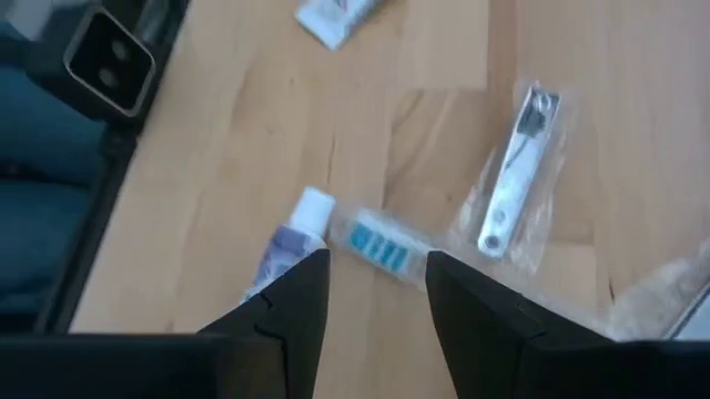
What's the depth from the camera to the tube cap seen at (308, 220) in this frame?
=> around 6.4 in
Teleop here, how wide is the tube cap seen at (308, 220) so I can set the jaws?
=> around 0.6 in
